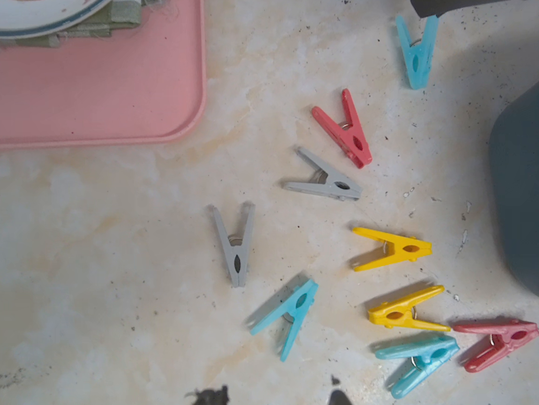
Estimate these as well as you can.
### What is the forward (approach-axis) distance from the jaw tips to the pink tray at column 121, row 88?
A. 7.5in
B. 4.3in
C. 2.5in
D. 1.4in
A

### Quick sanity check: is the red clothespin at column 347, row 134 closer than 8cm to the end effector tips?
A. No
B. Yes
A

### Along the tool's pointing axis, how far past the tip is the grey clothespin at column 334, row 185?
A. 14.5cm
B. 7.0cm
A

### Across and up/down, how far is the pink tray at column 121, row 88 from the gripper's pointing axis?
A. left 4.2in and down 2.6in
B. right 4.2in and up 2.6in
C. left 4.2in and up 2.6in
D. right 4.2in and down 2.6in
C

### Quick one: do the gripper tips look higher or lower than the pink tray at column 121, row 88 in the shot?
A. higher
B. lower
B

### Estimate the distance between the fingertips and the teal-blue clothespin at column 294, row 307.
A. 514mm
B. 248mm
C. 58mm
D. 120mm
D

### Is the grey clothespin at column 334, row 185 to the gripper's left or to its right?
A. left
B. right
B

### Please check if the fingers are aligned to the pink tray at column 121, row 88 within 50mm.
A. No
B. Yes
A

